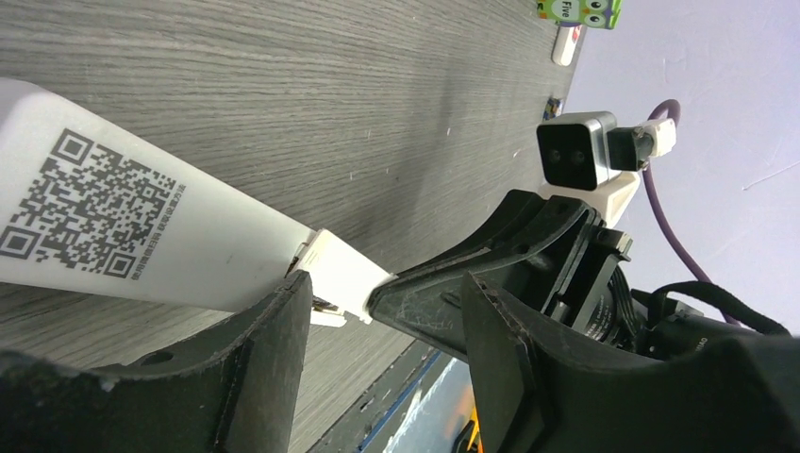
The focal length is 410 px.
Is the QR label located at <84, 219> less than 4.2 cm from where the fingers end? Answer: No
